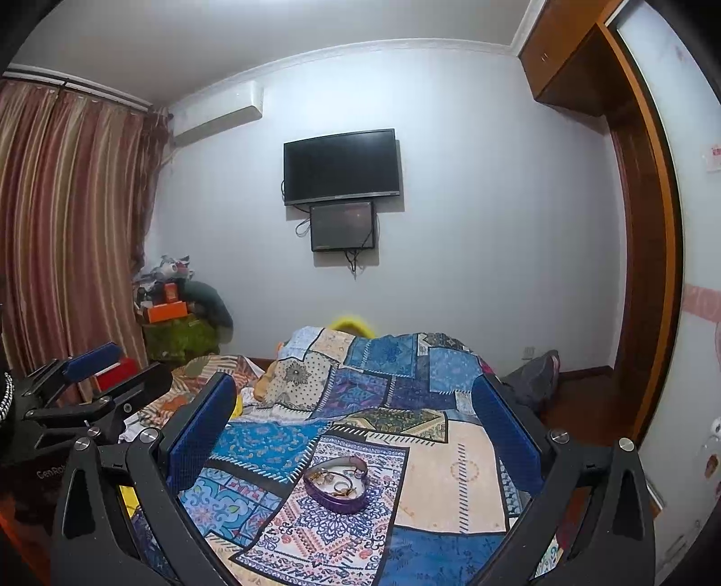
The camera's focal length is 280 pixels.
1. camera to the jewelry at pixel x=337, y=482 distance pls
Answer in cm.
35.2 cm.
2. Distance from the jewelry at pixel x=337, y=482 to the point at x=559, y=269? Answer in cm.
183.1 cm.
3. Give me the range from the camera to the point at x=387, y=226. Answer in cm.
164.0 cm.
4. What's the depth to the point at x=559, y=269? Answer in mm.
1451 mm.
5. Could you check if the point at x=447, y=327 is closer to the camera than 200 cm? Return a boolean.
True
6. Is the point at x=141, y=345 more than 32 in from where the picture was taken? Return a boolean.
True
